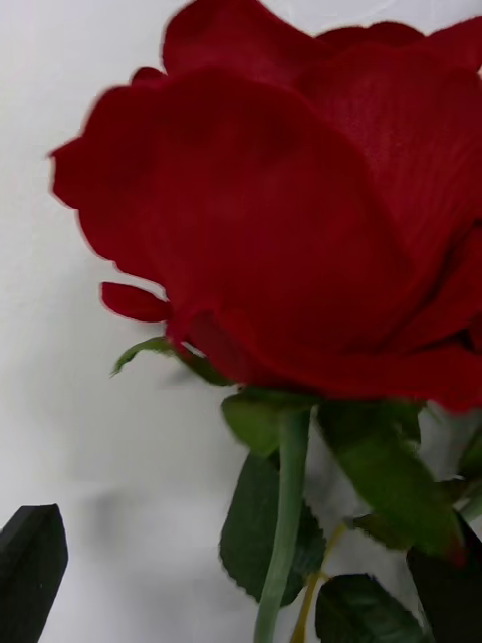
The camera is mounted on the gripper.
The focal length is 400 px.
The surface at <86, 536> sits 124 millimetres from the camera.
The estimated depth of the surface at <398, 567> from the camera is 129 millimetres.
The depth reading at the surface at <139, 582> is 125 millimetres.
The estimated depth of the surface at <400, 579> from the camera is 129 millimetres.
